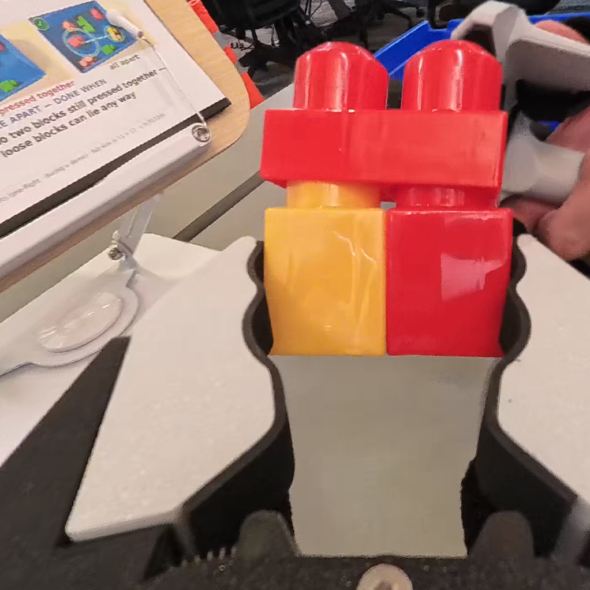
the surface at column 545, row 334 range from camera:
8.2 cm.
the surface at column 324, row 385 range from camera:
30.5 cm.
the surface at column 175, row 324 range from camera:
9.9 cm.
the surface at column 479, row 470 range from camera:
7.4 cm.
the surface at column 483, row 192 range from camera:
10.9 cm.
